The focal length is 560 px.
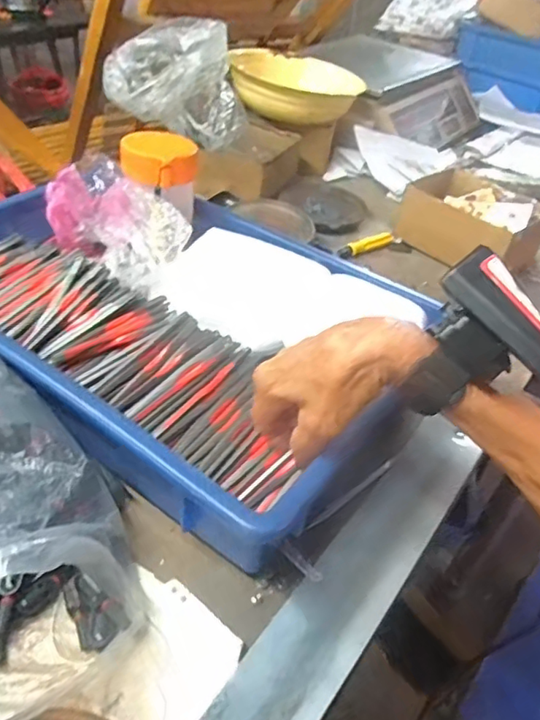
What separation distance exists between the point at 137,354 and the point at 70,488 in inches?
4.60

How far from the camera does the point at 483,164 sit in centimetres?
91.7

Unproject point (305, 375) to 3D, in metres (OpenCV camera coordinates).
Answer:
(0.020, 0.009, 0.311)

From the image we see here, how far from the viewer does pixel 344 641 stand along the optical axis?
1.100 ft

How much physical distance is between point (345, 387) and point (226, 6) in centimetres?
92.0

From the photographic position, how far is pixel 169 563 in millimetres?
369

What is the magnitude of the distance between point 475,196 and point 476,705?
703 millimetres

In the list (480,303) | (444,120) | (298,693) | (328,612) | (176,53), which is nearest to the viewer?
(480,303)

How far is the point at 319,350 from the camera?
309mm

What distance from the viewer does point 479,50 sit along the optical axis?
1.194 meters

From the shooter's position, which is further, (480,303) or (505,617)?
(505,617)

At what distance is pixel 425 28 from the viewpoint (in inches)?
47.05

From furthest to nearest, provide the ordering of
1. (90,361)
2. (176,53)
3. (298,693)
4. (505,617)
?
(505,617)
(176,53)
(90,361)
(298,693)

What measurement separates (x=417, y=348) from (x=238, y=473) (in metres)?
0.157

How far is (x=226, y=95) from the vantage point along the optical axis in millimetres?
670

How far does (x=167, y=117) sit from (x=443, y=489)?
1.742ft

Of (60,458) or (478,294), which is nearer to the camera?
(478,294)

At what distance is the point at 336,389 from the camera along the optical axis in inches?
11.86

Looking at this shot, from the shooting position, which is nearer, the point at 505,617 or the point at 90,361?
the point at 90,361

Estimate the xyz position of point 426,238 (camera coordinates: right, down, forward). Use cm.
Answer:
(19.0, -14.7, 68.1)

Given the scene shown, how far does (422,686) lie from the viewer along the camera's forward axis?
3.207 ft

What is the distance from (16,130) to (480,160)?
3.089 feet

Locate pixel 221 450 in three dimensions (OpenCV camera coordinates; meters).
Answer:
(-0.034, 0.063, 0.389)
